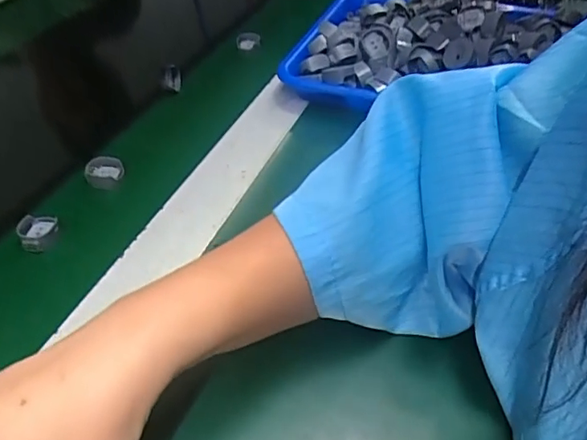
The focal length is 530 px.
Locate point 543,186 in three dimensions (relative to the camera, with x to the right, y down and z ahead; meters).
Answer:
(0.104, -0.014, 0.221)

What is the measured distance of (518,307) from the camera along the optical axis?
0.239 metres

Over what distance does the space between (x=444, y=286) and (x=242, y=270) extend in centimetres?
10.8

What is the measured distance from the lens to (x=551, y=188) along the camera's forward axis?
218 mm

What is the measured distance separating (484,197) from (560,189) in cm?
3.6

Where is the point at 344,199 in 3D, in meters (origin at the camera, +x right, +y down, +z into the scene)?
(0.025, -0.010, 0.259)

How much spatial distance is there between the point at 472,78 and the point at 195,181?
0.714 feet

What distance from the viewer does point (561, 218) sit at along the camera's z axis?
215mm

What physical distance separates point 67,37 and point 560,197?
1117mm

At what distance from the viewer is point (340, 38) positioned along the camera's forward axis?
491 millimetres

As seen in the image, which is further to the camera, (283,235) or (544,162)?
(283,235)

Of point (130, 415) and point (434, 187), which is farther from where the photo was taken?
point (434, 187)

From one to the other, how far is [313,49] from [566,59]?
0.303 metres

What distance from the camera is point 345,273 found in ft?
0.863

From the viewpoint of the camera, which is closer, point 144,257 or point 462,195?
point 462,195

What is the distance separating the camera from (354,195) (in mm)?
260

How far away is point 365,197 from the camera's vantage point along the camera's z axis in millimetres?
260

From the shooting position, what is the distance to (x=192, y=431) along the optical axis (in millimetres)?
268

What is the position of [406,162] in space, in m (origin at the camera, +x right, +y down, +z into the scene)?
(0.061, -0.031, 0.285)

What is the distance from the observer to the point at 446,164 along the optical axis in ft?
0.837

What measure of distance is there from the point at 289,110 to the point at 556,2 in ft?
1.333

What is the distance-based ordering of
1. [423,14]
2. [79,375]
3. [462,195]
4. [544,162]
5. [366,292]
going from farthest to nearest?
[423,14]
[366,292]
[462,195]
[544,162]
[79,375]

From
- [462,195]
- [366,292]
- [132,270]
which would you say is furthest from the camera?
[132,270]
